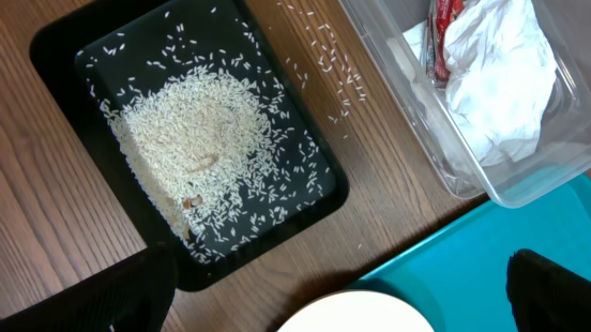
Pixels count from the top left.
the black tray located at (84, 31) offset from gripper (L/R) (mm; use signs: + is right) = -247
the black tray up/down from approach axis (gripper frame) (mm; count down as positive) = -22
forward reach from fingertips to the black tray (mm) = 267
